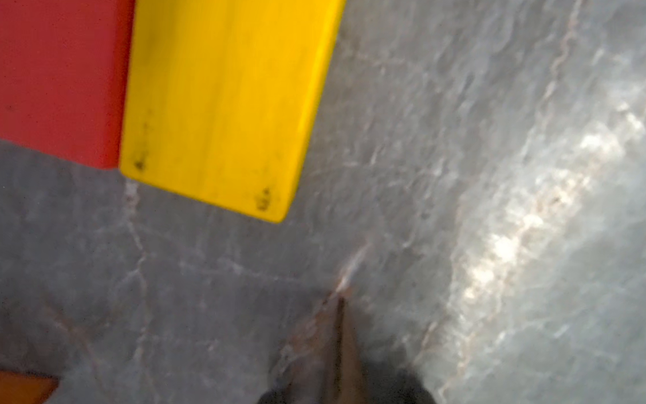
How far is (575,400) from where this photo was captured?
92 mm

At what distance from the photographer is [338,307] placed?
86 millimetres

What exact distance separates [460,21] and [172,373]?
0.098 metres

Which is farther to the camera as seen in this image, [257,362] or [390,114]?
[257,362]

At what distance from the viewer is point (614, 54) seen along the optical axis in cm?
6.7

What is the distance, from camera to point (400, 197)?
79mm

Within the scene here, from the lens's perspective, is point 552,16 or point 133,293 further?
point 133,293

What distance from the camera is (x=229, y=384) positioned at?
9.8 centimetres

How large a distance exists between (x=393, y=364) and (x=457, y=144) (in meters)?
0.051

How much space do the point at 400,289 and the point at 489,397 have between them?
0.036 m

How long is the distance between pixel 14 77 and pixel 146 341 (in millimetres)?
60

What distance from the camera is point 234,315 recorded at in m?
0.091

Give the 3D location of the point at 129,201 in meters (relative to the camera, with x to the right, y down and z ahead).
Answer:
(-0.041, 0.000, 0.083)

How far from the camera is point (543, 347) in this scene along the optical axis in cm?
8.8

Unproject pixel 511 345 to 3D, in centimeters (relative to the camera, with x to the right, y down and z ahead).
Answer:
(4.4, 3.1, 8.8)

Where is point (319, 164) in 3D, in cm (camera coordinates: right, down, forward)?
(0.0, -0.7, 7.8)

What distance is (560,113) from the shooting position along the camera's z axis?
0.071 metres

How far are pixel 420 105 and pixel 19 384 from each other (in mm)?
111

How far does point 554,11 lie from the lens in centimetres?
6.6

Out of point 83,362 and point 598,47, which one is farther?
point 83,362

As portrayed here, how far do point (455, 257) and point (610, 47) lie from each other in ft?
0.151
